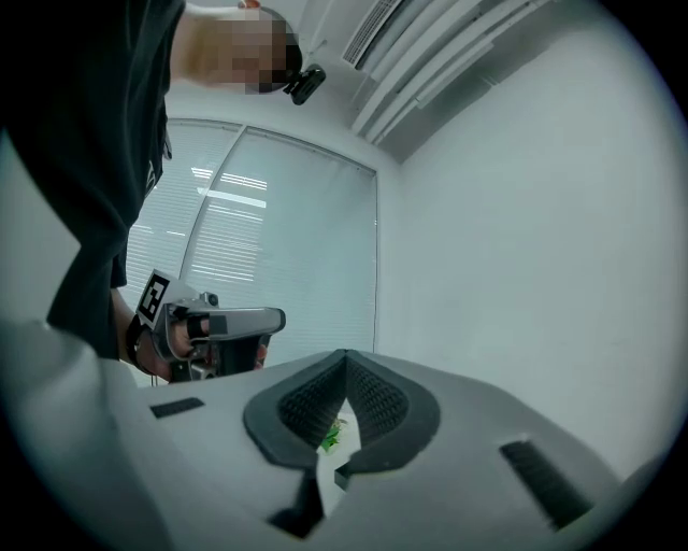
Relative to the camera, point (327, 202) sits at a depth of 101.1 cm.
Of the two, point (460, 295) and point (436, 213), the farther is point (436, 213).
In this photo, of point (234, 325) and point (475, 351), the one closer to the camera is point (234, 325).
